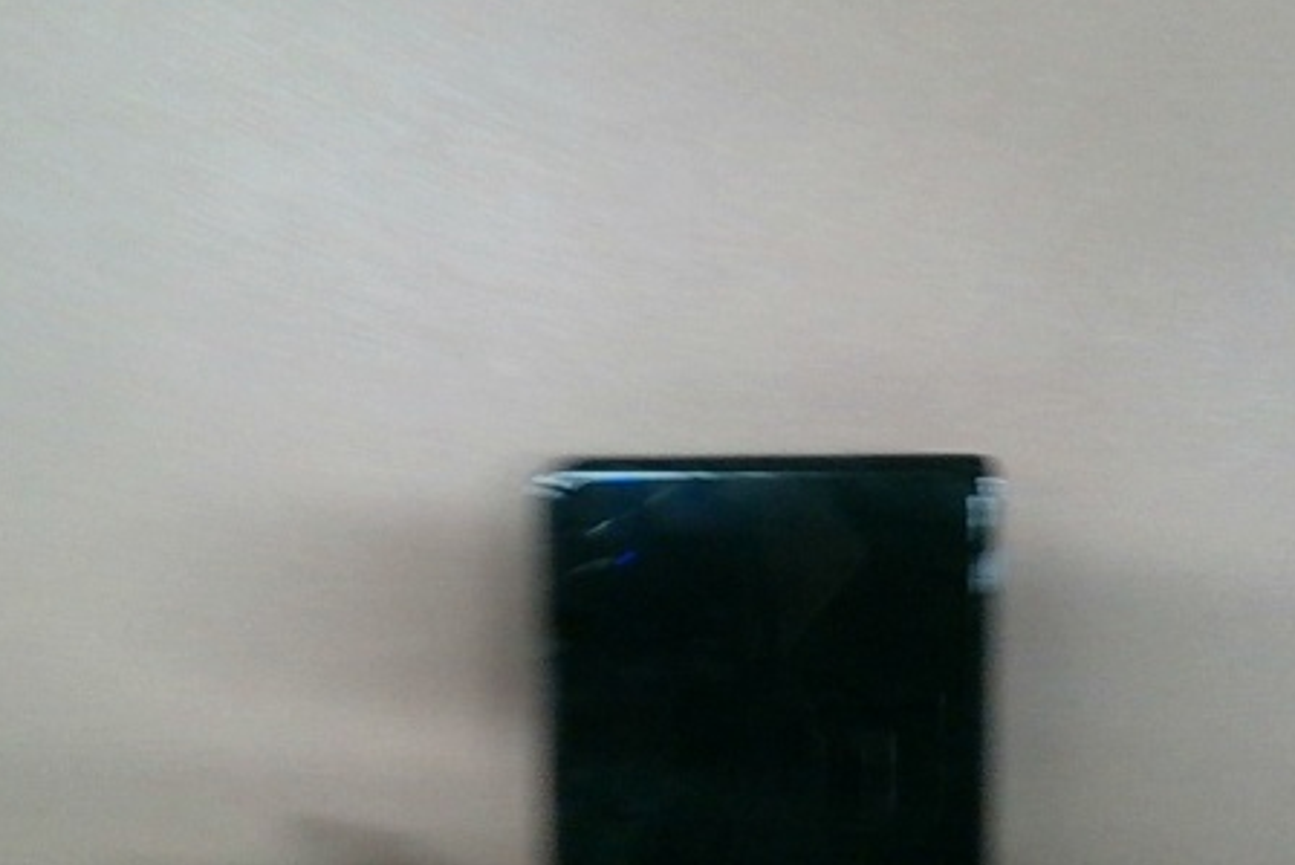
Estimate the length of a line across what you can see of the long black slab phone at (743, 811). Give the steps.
Actual span ≈ 6.1 cm
Edge pixels: (553, 811), (987, 811)
Span in pixels = 987 - 553 = 434 px
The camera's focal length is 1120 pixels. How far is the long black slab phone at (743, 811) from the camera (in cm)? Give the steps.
Distance from the camera = focal length · actual span / span in pixels = 1120 · 6.1 / 434 = 15.7 cm
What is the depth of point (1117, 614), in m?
0.180
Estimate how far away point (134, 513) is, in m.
0.181
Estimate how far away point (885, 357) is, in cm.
17.7
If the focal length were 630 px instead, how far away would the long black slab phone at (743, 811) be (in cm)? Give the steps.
Distance from the camera = focal length · actual span / span in pixels = 630 · 6.1 / 434 = 8.9 cm
